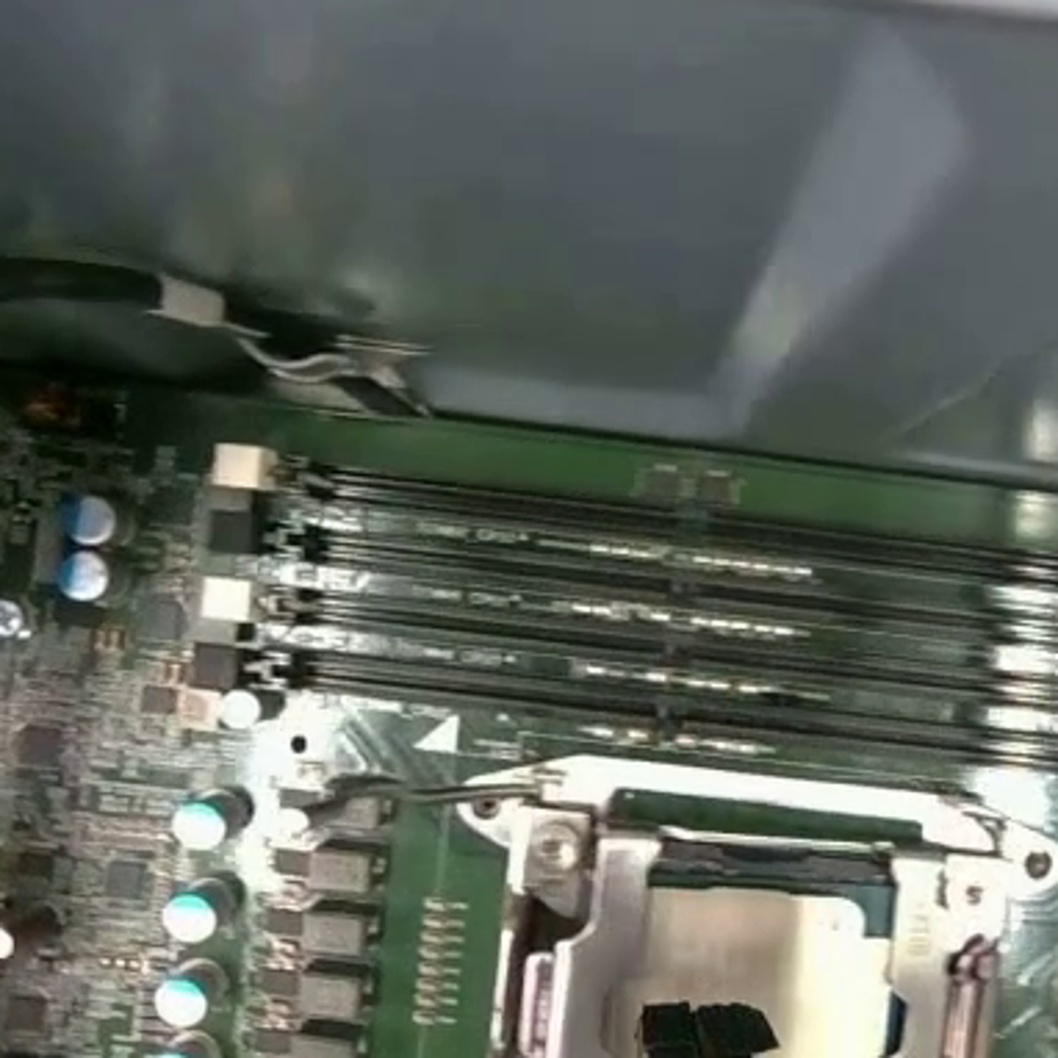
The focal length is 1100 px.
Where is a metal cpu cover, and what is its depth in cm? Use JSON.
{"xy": [865, 951], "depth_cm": 17.9}
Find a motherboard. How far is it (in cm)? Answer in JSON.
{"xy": [225, 751], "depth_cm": 18.3}
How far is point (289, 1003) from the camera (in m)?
0.18
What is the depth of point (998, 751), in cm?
18.5
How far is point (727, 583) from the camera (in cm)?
18.3
